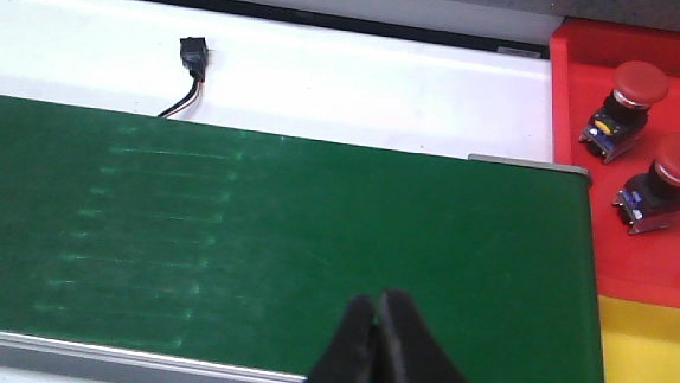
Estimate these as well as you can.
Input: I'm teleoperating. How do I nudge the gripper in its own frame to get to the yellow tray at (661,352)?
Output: 177 millimeters right, 163 millimeters down, 215 millimeters forward
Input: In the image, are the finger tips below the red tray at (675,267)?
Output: yes
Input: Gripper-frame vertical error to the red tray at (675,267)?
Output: 129 millimeters down
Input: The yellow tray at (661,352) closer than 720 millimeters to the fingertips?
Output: yes
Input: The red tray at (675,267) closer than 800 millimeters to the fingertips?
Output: yes
